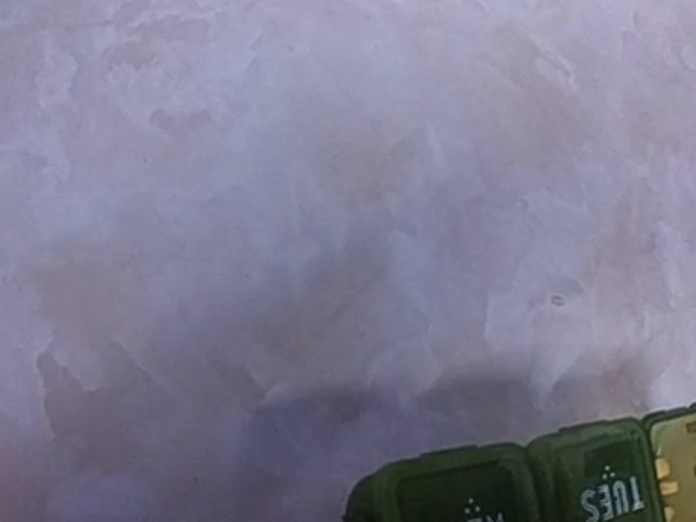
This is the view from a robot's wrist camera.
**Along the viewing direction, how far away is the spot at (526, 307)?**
About 14.3 cm.

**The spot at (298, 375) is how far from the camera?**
About 11.9 cm.

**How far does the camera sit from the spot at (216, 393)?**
About 11.3 cm.

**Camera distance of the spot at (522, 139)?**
About 15.8 cm.

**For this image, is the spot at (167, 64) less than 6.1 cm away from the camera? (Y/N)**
N.

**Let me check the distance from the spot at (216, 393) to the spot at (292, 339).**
About 1.8 cm.

